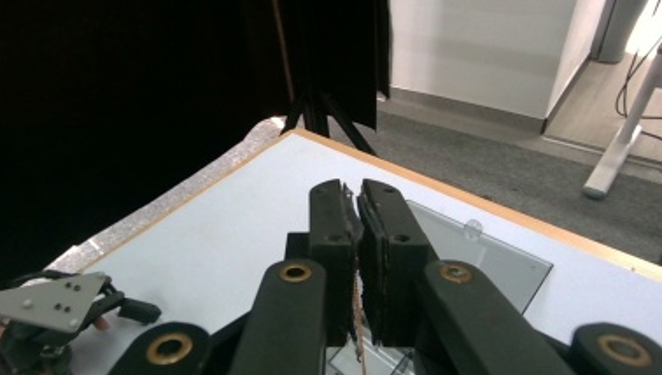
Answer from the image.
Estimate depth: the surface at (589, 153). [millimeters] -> Roughly 1533 mm.
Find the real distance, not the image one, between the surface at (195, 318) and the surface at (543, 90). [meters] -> Looks like 1.598 m.
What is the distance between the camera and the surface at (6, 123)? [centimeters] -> 99.0 cm or so.
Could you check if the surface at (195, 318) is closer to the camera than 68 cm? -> Yes
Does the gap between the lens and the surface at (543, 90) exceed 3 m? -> No
